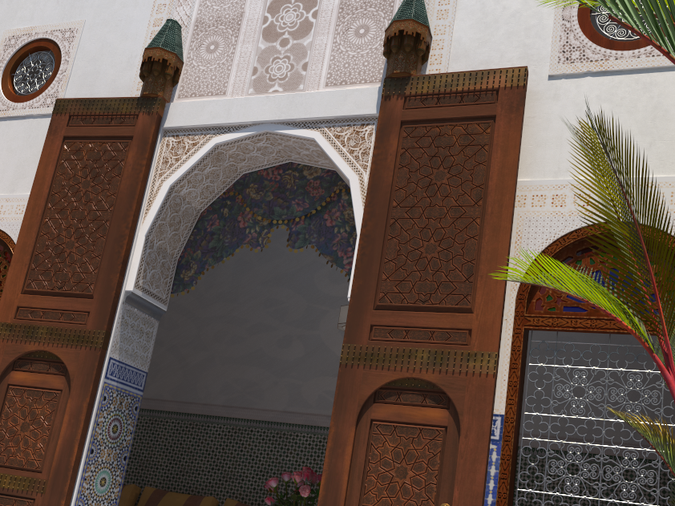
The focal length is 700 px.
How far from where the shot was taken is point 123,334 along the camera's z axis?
3.10 metres

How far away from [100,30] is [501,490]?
3050 millimetres

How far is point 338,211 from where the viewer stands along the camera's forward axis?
323cm

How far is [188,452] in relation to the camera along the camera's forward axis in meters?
5.30

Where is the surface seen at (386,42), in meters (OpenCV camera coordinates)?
(0.20, -0.85, 3.03)

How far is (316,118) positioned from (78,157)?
116 centimetres

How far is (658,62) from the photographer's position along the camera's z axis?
2.66 m

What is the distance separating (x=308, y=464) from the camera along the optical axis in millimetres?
4918

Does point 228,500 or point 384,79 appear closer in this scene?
point 384,79

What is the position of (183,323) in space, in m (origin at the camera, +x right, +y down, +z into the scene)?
(-1.26, 0.58, 5.79)

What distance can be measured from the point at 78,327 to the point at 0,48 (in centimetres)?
189

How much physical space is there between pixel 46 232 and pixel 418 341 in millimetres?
1843

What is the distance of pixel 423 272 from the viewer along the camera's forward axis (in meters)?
2.58

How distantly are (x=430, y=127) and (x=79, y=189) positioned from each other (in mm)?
1631

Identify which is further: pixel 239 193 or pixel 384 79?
pixel 239 193

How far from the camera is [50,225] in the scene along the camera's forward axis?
3.30 m

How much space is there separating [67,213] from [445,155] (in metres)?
1.74

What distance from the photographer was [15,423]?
295cm

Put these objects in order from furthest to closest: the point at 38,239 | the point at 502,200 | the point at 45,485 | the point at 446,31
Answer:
the point at 38,239 → the point at 446,31 → the point at 45,485 → the point at 502,200

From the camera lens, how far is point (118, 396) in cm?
305

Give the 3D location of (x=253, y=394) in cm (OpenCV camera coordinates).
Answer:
(-64, 107, 530)

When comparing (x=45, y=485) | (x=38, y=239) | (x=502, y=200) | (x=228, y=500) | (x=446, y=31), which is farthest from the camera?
(x=228, y=500)

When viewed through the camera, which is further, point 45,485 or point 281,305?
point 281,305
